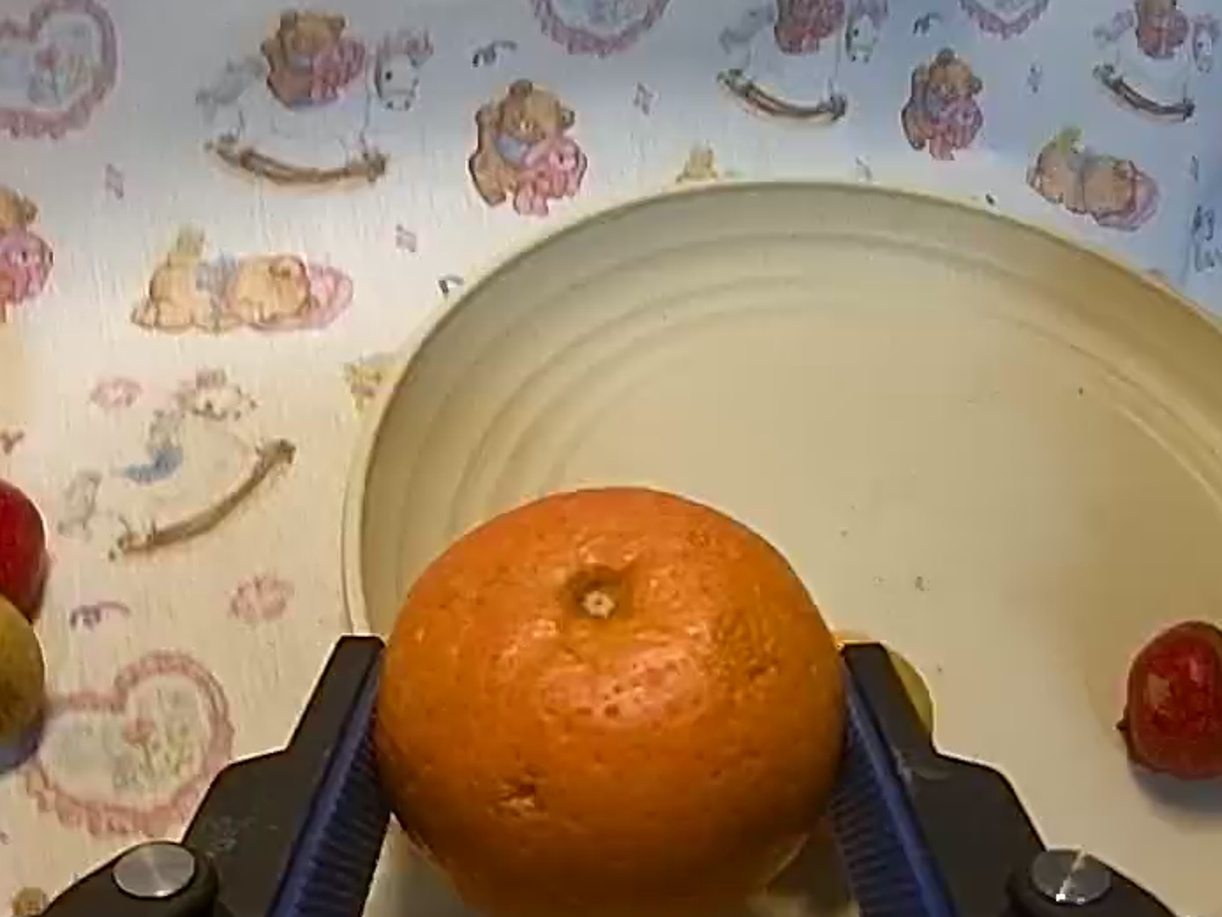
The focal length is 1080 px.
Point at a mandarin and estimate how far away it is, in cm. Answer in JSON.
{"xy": [609, 685], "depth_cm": 9.5}
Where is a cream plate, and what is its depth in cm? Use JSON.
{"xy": [1011, 461], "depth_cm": 21.1}
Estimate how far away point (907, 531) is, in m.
0.198
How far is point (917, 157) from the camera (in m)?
0.309
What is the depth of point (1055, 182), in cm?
32.4
